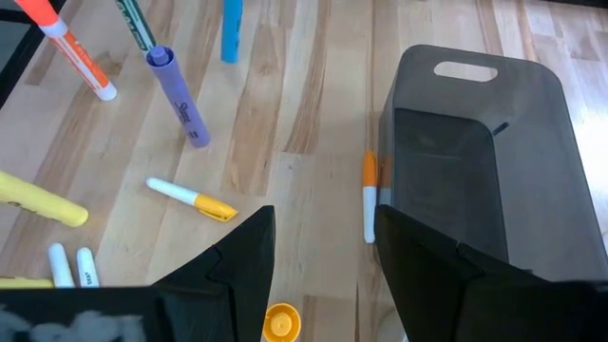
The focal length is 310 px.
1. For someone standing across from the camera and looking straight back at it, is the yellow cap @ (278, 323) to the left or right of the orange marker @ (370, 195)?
Right.
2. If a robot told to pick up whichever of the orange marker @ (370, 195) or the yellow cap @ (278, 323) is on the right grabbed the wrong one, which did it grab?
The yellow cap.
